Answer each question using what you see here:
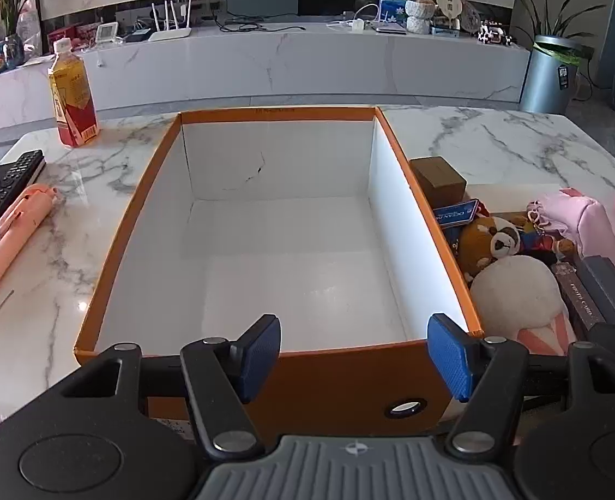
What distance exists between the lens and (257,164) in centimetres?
44.3

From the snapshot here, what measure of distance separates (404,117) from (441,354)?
0.631 meters

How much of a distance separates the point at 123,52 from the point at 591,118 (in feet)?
8.378

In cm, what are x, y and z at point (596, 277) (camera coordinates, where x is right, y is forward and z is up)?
(23.9, 27.7, -2.6)

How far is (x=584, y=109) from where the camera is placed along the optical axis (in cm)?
196.5

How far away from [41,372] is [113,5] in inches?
81.91

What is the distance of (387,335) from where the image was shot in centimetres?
33.4

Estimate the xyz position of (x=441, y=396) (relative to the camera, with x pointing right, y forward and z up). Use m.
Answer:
(0.081, 0.231, -0.092)

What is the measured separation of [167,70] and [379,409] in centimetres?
187.3

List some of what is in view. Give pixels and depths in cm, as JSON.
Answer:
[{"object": "orange box", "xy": [158, 166], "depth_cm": 33.7}, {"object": "drink bottle", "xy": [73, 100], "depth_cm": 55.4}, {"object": "remote", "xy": [8, 194], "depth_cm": 45.1}, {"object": "pink stick", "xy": [17, 237], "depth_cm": 40.2}]

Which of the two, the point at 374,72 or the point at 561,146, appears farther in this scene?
the point at 374,72

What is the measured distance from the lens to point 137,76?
1690mm

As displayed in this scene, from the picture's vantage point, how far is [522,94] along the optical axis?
5.933 feet

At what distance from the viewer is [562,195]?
13.39 inches

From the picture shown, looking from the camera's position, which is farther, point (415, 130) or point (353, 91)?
point (353, 91)

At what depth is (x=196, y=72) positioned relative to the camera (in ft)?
5.650

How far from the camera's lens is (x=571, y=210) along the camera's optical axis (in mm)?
317

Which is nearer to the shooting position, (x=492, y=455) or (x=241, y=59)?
(x=492, y=455)
